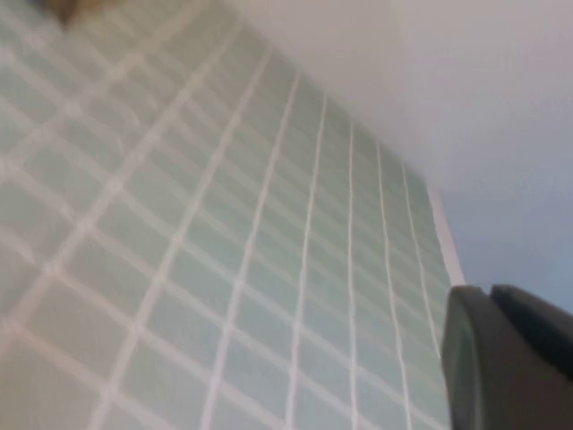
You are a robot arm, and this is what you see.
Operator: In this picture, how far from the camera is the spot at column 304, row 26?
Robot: 0.692 m.
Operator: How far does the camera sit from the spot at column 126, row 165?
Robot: 0.356 m.
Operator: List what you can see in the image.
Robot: Grey-green gridded surface, pale wall, brownish patch, dark gripper-like part
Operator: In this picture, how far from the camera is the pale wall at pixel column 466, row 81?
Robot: 0.699 m.
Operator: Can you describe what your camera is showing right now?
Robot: I see a blurry, tilted view of a grey-green surface covered with a grid of pale lines, like tiles. A plain pale area that looks like a wall runs along the upper right, and a brownish patch sits at the top left corner. A dark shape, probably part of my gripper, pokes in at the lower right.
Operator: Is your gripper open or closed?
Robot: Can't tell; only a dark part shows at the edge
